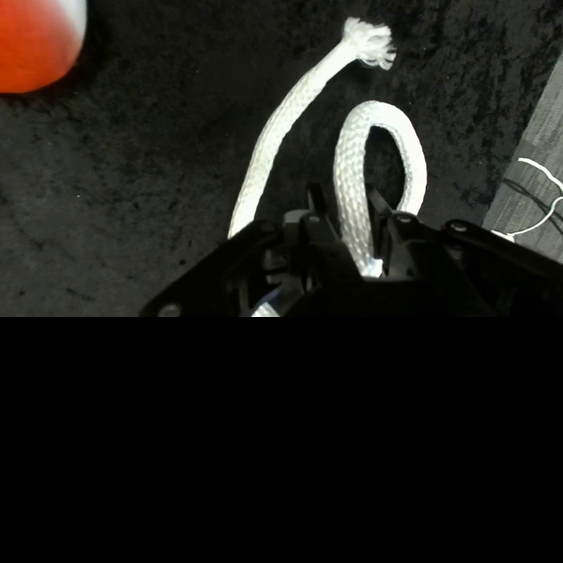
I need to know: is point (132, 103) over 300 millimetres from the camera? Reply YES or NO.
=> NO
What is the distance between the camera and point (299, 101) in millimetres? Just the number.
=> 199
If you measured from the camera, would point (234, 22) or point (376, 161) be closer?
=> point (234, 22)
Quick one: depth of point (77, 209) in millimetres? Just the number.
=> 188
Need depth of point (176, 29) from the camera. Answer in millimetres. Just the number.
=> 179
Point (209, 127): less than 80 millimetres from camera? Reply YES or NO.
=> NO
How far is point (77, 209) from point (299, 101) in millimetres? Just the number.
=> 145
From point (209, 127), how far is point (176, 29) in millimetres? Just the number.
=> 57
